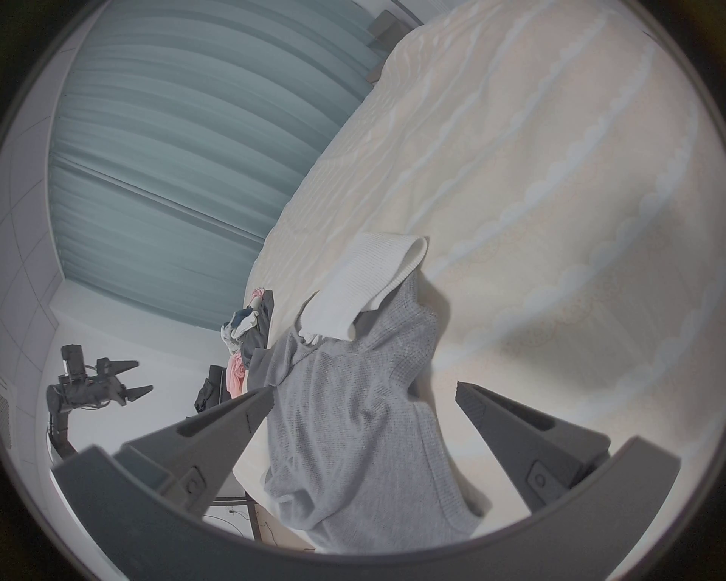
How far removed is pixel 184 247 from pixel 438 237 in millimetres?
1962

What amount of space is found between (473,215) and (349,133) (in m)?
0.73

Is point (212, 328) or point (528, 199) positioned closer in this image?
point (528, 199)

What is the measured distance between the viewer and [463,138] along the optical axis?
182mm

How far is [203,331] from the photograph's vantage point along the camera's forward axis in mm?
2035

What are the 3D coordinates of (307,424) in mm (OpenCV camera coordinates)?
(-83, 204, 260)

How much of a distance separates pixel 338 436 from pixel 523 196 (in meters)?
0.32

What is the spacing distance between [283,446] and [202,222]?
1.62 metres

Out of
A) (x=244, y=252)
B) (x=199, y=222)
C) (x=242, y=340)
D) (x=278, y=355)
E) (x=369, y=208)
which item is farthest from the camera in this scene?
(x=244, y=252)

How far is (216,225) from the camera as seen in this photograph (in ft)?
4.08

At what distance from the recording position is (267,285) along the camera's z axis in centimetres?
80.4

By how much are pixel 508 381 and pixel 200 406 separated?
8.737ft

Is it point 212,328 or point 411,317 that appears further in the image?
point 212,328

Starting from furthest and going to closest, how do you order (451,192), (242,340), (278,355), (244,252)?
(244,252) → (242,340) → (278,355) → (451,192)

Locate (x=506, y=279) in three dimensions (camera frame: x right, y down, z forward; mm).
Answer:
(112, -9, 130)

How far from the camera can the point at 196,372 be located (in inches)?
75.22

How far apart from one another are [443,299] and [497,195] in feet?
0.36

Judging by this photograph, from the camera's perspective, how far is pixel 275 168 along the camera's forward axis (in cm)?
111.3

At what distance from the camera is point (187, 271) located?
4.809ft

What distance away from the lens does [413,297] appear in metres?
0.16

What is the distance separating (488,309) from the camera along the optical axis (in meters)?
0.14

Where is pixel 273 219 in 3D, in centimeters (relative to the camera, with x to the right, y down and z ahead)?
(-68.5, -55.3, 138.0)

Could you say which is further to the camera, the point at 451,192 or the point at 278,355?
the point at 278,355
